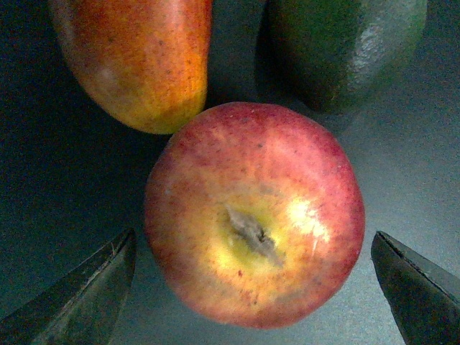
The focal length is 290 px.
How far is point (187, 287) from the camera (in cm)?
7.9
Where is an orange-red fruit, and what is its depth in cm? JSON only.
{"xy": [140, 61], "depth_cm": 9.8}
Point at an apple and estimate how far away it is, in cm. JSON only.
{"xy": [256, 215], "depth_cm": 7.4}
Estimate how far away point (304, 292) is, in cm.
7.7
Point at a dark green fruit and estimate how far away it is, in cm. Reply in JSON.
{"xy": [345, 47], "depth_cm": 9.9}
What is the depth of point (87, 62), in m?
0.100
